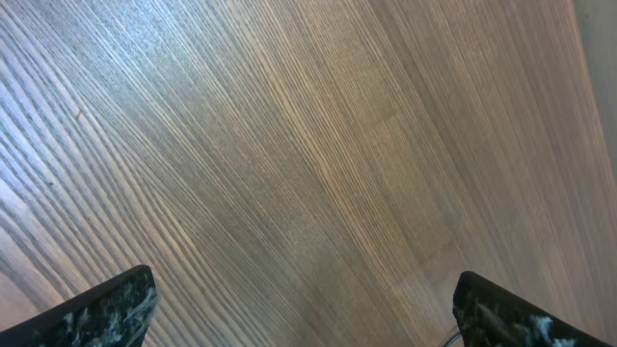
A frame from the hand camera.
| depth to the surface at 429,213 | 34.1 cm |
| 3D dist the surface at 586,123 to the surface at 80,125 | 56.9 cm |
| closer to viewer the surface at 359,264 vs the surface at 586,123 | the surface at 359,264 |
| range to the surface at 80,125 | 22.2 cm |
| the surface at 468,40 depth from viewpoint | 33.0 cm |
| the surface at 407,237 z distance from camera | 33.4 cm |
